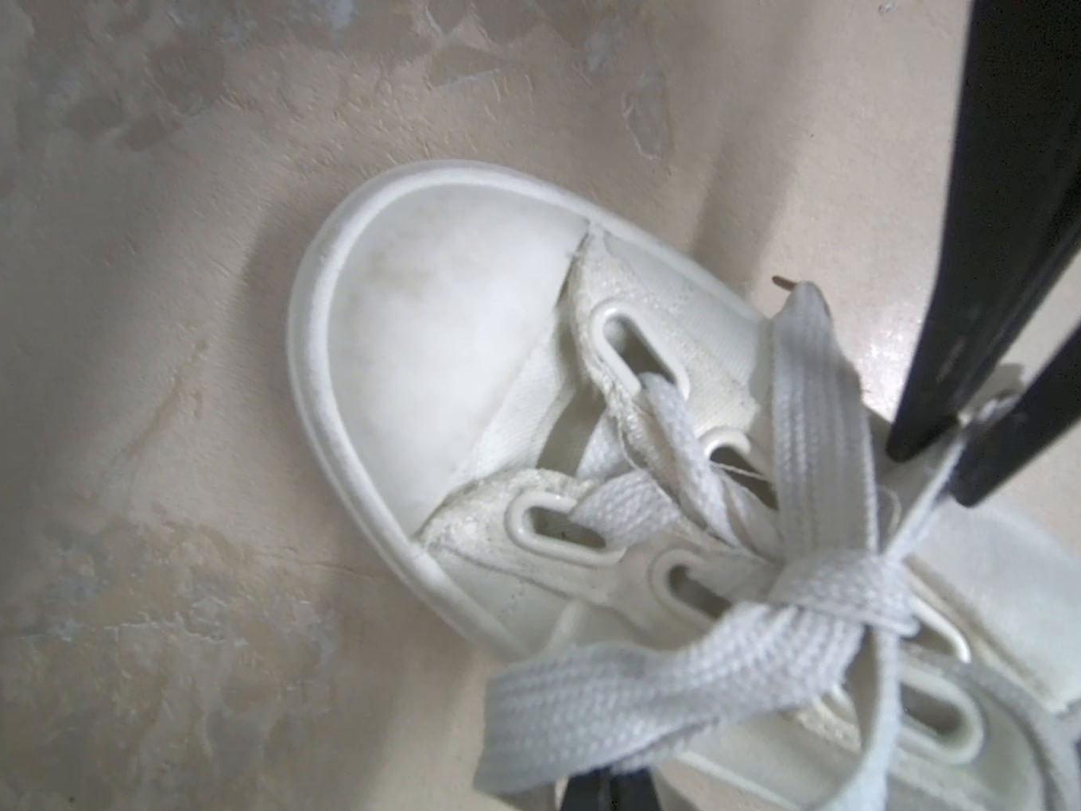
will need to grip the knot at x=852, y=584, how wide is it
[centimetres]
1.1 cm
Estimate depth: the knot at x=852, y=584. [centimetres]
7.9 cm
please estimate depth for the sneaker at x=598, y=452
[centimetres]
10.6 cm
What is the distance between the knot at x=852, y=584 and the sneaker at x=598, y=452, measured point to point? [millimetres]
51 mm
